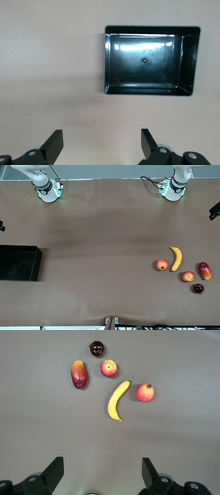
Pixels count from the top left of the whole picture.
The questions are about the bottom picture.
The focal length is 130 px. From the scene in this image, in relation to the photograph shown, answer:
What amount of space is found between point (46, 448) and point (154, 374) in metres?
0.641

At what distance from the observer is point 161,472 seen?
673 millimetres

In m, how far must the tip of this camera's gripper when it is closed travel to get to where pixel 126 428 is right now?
0.488

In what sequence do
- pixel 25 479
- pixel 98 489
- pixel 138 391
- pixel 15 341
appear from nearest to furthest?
pixel 25 479 → pixel 138 391 → pixel 15 341 → pixel 98 489

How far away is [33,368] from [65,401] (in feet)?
0.703

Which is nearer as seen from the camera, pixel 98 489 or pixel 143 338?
pixel 143 338

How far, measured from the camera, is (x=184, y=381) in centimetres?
59.5

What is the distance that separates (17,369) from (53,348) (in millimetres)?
206

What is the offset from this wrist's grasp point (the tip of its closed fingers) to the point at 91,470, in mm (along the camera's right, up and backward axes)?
(-95, -231, -526)

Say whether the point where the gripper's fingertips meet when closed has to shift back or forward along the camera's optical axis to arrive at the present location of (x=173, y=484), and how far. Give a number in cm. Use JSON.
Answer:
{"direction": "back", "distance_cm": 6.4}

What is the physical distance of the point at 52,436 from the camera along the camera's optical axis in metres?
0.672

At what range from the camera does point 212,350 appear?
1.869 ft

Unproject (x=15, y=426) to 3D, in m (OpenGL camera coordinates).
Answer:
(-0.484, -0.063, -0.671)

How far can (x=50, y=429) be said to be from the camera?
666 mm

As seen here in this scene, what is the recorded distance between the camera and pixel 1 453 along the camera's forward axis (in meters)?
0.698

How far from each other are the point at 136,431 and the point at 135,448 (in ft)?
0.290

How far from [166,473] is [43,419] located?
2.215 ft

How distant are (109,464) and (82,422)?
25.4 cm

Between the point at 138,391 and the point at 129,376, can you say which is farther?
the point at 129,376

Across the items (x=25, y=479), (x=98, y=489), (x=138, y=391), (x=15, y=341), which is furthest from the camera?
(x=98, y=489)

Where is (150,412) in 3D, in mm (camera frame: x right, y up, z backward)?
(185, 8, -626)

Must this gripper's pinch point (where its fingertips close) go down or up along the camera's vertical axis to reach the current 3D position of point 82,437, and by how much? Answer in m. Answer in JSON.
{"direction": "down", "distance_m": 0.053}

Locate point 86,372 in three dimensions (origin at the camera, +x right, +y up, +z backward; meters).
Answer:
(-0.115, 0.191, -0.613)

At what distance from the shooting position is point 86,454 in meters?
0.678

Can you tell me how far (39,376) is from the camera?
626 mm

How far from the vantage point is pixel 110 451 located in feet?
2.193

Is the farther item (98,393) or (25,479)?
(98,393)
